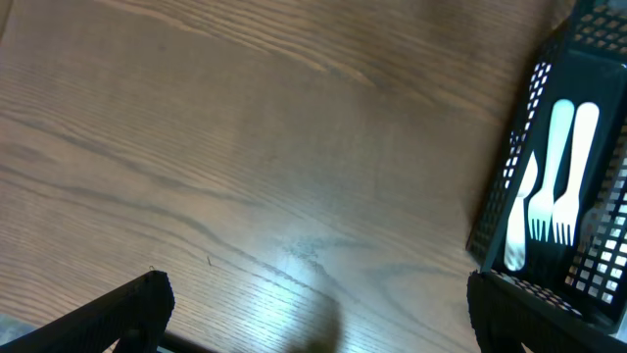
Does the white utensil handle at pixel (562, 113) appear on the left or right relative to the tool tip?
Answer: Looks like right.
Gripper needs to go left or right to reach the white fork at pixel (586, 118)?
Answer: It's right for the white fork at pixel (586, 118).
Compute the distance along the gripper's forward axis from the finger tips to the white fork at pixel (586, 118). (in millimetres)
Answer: Close to 276 mm.
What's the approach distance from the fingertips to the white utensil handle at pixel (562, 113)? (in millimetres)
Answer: I'd say 280 mm.
